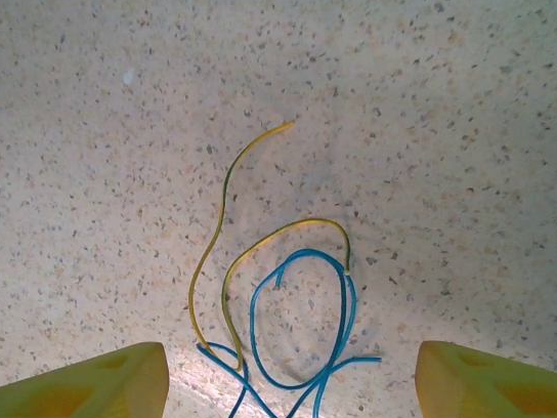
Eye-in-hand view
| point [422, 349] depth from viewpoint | 3.5 in. |
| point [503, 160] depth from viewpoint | 6.1 in. |
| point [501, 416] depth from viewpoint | 2.3 in. |
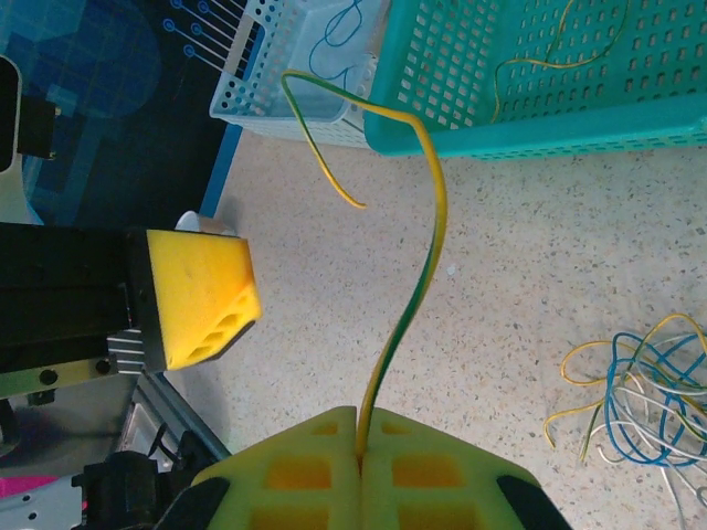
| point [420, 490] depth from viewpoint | 2.4 in. |
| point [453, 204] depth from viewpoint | 14.7 in. |
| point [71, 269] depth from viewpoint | 6.4 in. |
